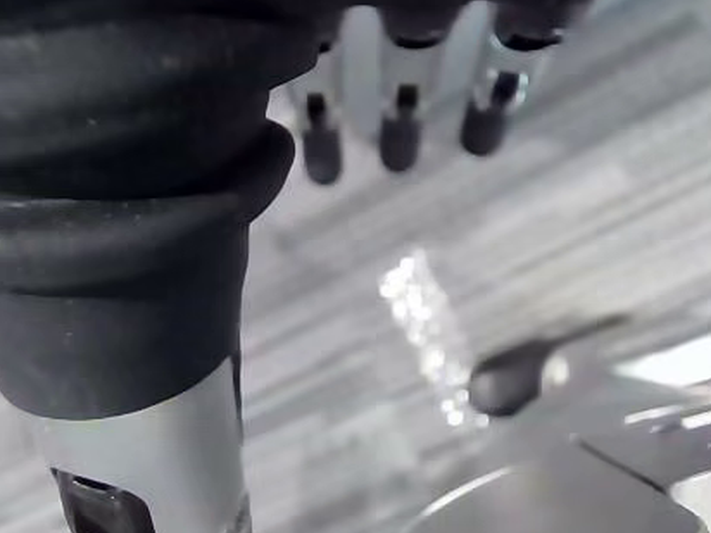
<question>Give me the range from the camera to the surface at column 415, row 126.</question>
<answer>17.6 centimeters</answer>
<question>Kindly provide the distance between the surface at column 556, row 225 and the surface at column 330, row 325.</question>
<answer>28.4 centimeters</answer>
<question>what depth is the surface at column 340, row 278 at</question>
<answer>63.1 centimeters</answer>
